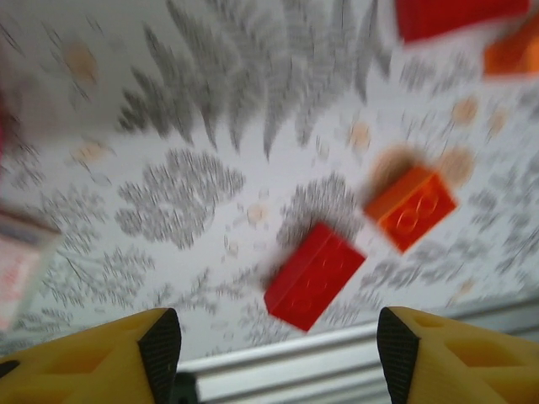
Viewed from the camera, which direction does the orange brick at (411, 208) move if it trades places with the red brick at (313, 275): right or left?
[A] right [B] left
B
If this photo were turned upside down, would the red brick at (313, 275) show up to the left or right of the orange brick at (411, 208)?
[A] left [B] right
B
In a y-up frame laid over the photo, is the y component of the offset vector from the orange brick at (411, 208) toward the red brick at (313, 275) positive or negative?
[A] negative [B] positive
A
